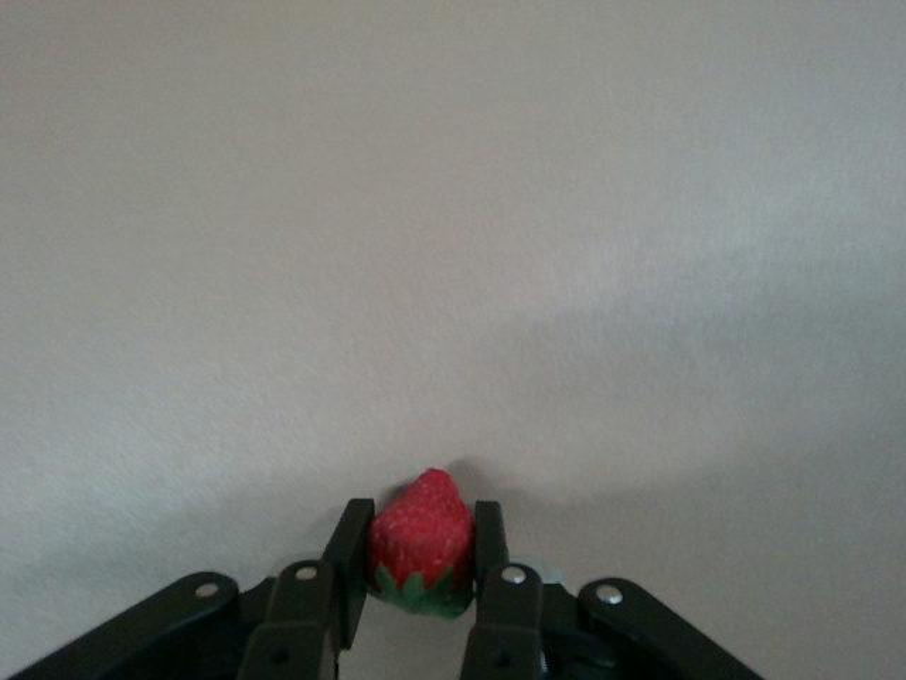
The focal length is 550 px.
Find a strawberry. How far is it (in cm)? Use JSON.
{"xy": [422, 534], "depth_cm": 13.6}
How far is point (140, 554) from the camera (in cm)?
16.7
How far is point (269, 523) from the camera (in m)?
0.17
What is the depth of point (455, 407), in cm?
16.8
